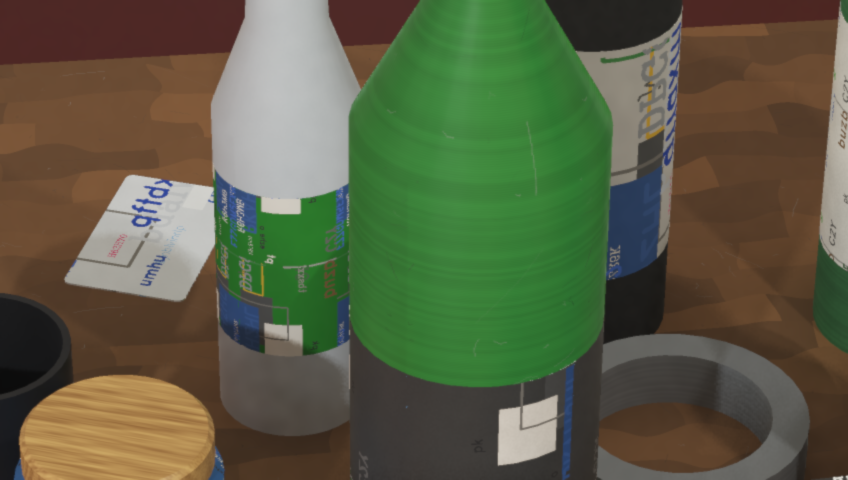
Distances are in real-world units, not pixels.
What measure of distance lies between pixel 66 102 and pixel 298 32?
31.7 cm

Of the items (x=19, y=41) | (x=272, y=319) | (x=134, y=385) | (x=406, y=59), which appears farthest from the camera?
(x=19, y=41)

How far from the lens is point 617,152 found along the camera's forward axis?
134.7 cm

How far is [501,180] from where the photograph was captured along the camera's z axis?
1.088 m

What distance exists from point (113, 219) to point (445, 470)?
0.370m

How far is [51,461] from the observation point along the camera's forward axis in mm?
1170

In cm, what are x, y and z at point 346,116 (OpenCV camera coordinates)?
(-3.0, -4.7, 128.9)

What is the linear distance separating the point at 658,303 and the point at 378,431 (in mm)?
278

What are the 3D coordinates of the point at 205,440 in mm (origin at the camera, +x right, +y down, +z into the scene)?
(-76, 70, 1180)

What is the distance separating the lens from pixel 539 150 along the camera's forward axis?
3.577 ft

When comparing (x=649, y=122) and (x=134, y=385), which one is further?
(x=649, y=122)

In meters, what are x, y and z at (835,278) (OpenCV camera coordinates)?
(0.170, 0.016, 1.397)

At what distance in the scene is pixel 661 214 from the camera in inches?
54.50

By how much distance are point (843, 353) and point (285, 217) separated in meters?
0.259

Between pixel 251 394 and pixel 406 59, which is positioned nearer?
pixel 406 59

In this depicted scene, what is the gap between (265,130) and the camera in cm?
128.1

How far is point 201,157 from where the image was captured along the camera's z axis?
152.6cm

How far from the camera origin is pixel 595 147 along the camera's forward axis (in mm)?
1106

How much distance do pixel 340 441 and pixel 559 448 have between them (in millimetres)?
213

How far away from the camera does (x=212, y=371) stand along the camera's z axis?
139.5cm

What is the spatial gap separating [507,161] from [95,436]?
19.4cm

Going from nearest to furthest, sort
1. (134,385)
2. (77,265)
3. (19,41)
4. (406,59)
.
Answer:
(406,59) < (134,385) < (77,265) < (19,41)

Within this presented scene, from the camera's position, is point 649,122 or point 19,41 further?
point 19,41
